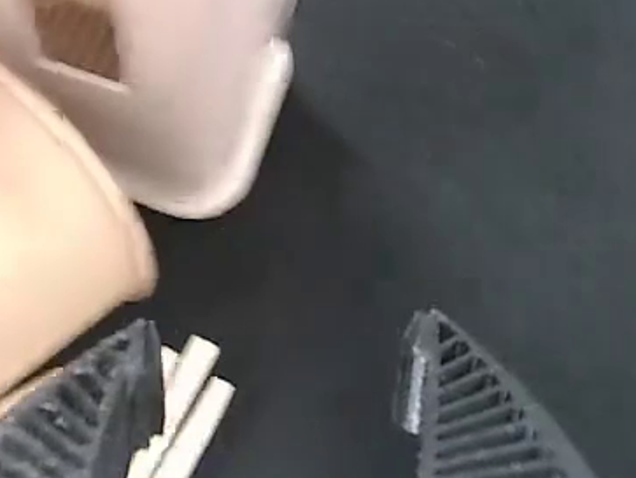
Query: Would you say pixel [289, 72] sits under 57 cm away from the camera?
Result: yep
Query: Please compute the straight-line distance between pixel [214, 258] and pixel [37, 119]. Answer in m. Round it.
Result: 0.08 m
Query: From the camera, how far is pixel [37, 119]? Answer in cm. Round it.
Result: 15 cm
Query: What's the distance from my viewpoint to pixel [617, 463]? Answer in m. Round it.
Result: 0.22 m
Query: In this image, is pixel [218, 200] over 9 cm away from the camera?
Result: yep
